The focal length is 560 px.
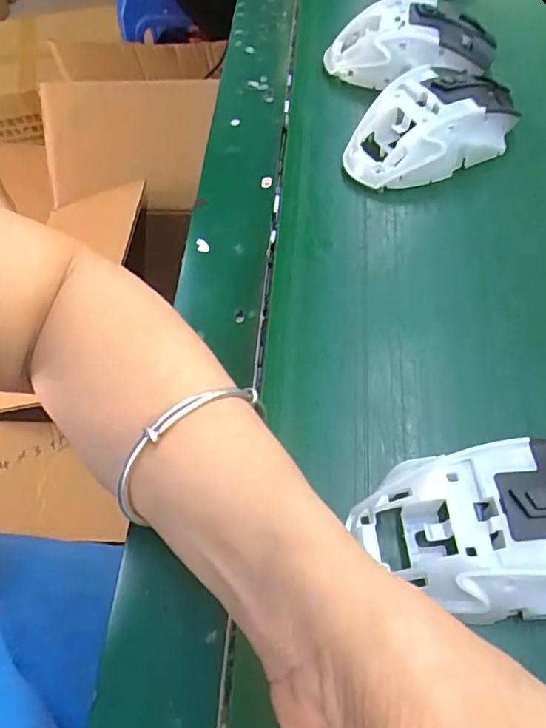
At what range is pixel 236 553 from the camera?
0.571 feet

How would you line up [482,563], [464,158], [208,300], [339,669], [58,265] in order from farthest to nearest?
1. [464,158]
2. [208,300]
3. [58,265]
4. [482,563]
5. [339,669]

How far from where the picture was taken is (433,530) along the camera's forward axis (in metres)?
0.21

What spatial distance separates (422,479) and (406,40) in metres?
0.30

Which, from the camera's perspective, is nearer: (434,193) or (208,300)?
(208,300)

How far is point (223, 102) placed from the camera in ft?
1.31

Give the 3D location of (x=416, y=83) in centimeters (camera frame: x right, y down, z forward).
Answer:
(8.7, -17.0, 33.7)

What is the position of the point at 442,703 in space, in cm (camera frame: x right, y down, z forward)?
(3.9, 7.9, 12.9)

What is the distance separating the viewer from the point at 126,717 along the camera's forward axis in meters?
0.21

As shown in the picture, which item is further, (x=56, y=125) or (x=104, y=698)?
(x=56, y=125)

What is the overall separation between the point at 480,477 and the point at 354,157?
0.713 feet

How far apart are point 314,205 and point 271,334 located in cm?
9.4

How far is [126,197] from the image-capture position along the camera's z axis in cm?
78.7

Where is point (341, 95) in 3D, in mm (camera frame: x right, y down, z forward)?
(49, -192, 397)

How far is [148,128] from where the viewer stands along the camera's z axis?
837 mm

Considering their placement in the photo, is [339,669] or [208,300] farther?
[208,300]

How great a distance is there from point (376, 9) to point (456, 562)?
1.196 ft

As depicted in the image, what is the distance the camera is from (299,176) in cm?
35.7

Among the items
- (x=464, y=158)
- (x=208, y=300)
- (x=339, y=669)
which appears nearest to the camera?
(x=339, y=669)

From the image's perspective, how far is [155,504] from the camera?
0.20 meters

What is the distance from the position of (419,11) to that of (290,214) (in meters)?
0.17

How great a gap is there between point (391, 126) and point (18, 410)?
1.737 ft

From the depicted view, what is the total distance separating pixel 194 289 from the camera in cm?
31.6
